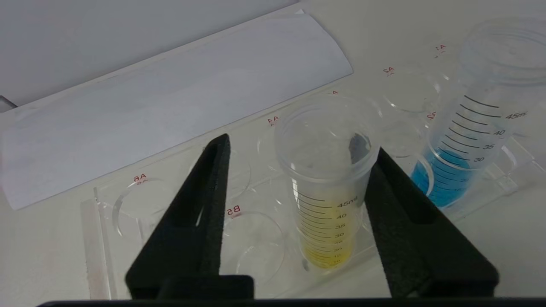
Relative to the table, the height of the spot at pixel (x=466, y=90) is 4.2 inches.
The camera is 7.6 inches above the table.
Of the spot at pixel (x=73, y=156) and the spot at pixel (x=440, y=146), the spot at pixel (x=440, y=146) is higher.
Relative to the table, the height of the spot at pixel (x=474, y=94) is 4.3 inches.
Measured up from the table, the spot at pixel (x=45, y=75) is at 0.7 inches.
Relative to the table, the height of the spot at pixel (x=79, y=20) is 2.1 inches.
